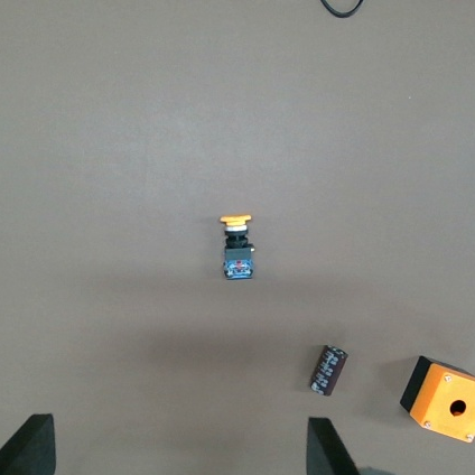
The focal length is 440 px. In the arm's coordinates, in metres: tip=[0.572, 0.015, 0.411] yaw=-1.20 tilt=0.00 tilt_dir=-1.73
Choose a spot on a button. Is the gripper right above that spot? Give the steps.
Button: pixel (236, 248)
Where the gripper would land: (201, 279)
Gap right in the image ≈ 0.045 m
Gap up in the image ≈ 0.042 m
Image right, in the arm's axes = (cos(yaw), sin(yaw)) = (cos(-1.20), sin(-1.20)) = (0.362, -0.932)
Image up, in the arm's axes = (-sin(yaw), cos(yaw)) = (0.932, 0.362)
Move = gap right × image right + gap up × image up = 0.045 × (0.362, -0.932) + 0.042 × (0.932, 0.362) = (0.055, -0.027) m
Goal = tip + move = (0.572, 0.015) + (0.055, -0.027) = (0.627, -0.012) m
Length of the move = √(0.055² + (-0.027)²) = 0.061 m
Lined up (within 0.02 m)? 0.061 ≥ 0.02, so no
